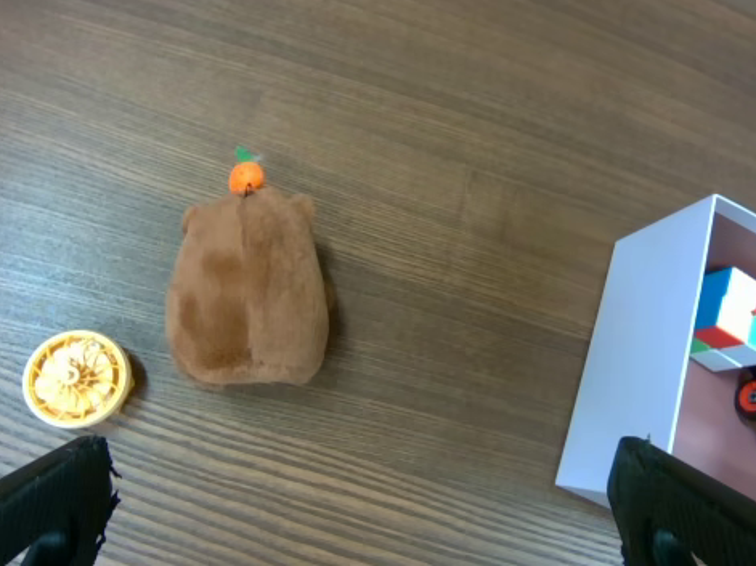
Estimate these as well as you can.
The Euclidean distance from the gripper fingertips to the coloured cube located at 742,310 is 14 inches.
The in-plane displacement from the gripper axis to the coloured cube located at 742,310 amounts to 10 inches to the right and 4 inches down.
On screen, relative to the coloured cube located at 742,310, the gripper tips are lower.
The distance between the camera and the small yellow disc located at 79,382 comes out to 11 inches.
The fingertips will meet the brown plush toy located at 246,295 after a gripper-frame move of 2 inches to the left, 2 inches down and 6 inches forward.
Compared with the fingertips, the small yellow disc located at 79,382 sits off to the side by 6 inches to the left.
